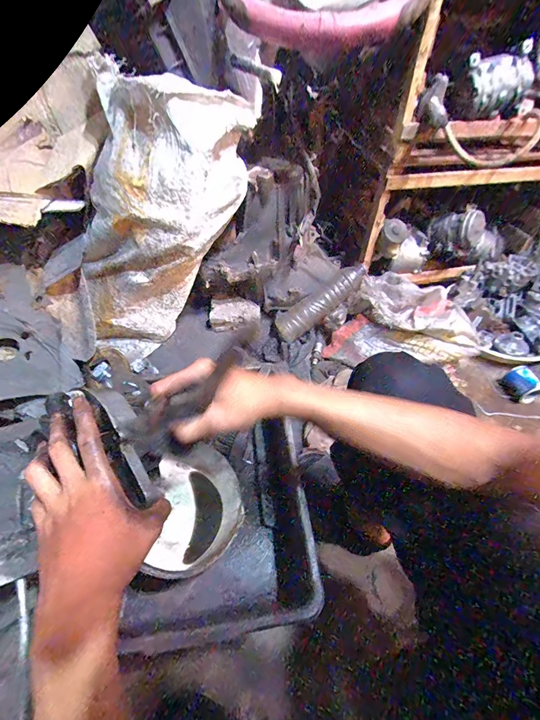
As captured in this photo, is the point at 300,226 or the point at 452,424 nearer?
the point at 452,424

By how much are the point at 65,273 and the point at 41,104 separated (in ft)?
1.504

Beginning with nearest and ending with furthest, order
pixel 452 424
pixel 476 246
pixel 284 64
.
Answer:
pixel 452 424 < pixel 284 64 < pixel 476 246

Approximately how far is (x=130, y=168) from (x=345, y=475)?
65.6cm

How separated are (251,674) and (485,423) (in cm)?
38.2

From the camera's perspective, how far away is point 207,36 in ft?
1.992

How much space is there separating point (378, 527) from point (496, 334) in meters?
0.835

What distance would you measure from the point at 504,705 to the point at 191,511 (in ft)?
1.432

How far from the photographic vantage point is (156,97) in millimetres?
548

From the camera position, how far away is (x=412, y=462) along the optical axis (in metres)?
0.316

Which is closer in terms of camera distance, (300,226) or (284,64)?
(284,64)

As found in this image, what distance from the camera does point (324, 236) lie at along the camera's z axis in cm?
102.5

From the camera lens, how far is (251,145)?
0.812 meters

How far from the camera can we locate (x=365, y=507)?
1.435 feet

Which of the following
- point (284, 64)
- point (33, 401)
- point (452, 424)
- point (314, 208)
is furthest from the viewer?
point (314, 208)

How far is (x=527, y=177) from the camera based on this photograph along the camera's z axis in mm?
919

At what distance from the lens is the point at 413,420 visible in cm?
32.8

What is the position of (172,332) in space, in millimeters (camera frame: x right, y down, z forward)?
(-302, -86, 1022)

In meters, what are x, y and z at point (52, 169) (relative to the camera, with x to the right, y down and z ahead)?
(-0.480, -0.422, 0.728)

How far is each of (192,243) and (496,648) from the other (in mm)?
796

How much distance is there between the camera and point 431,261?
104.7cm

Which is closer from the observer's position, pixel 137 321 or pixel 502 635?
pixel 502 635

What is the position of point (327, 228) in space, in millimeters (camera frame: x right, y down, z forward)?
(173, -400, 999)
